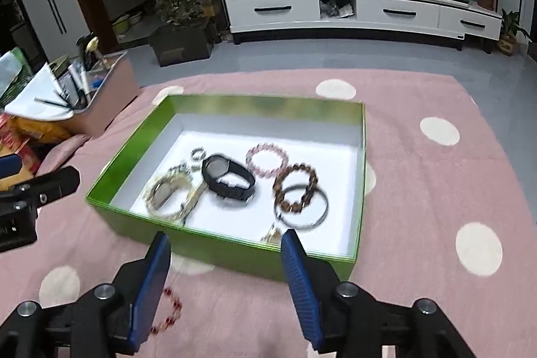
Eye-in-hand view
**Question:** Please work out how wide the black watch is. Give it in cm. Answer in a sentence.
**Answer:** I'd say 7.0 cm.

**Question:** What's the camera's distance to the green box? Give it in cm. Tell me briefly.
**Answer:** 22.5 cm from the camera.

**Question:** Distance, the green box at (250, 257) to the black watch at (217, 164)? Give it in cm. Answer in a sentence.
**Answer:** My estimate is 15.1 cm.

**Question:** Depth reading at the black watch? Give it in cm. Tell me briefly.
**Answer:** Roughly 35.1 cm from the viewpoint.

